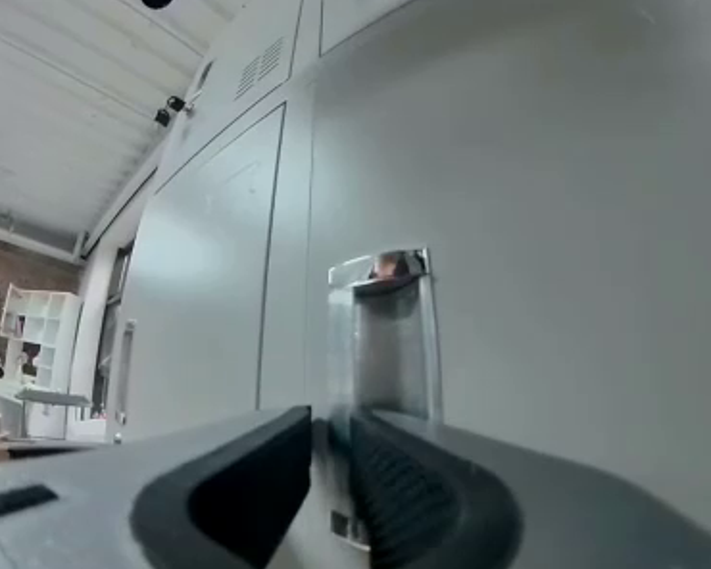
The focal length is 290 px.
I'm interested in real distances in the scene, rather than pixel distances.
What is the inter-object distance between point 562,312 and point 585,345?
1.1 cm

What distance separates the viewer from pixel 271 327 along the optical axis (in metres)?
0.135

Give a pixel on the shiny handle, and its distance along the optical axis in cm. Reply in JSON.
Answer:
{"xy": [387, 327], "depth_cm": 11.2}

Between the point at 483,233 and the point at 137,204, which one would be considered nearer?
the point at 483,233

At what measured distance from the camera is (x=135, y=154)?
2.007 metres

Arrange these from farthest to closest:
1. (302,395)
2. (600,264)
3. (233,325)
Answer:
(233,325) → (302,395) → (600,264)

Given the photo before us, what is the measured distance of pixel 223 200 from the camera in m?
0.198

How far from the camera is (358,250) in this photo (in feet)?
0.387

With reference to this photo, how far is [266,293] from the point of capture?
0.472 ft

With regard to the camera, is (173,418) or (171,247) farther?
(171,247)

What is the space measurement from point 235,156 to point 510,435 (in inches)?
9.59

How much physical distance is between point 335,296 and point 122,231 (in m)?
3.754

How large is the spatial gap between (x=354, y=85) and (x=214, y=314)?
0.530ft

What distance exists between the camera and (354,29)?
168 millimetres

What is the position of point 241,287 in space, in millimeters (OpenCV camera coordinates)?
(-65, 2, 158)

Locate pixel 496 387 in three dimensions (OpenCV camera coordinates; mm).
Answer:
(41, 30, 78)

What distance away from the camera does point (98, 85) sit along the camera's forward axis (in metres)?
1.290

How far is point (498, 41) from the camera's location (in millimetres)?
102
